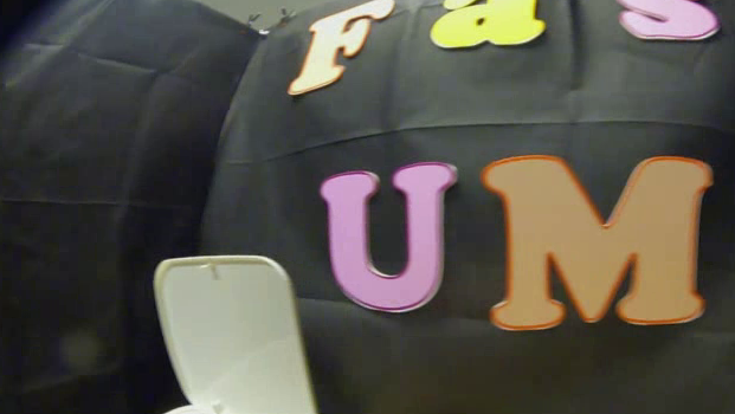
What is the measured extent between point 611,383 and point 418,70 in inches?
27.79

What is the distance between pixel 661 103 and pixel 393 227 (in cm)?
49.1

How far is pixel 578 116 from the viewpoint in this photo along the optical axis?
52.1 cm

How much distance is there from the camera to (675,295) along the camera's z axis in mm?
392

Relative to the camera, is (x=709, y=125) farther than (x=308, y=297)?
No

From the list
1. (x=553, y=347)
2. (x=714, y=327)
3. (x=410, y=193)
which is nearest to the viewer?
(x=714, y=327)

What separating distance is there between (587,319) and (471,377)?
8.88 inches

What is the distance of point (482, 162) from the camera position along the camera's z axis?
601 millimetres

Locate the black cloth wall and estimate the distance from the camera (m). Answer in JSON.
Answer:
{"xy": [566, 395], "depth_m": 0.462}

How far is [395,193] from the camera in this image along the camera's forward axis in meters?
0.69

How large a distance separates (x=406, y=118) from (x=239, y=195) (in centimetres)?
40.5

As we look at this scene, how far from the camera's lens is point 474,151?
24.15 inches

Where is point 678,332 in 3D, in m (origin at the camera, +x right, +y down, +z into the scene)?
(0.419, 0.168, 0.380)

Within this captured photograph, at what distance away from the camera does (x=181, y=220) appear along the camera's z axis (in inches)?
33.75

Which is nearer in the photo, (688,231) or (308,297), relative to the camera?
(688,231)

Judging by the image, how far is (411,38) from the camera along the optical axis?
0.75m

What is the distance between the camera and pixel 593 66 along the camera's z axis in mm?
526

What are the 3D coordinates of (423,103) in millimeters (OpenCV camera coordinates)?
(87, -219, 695)
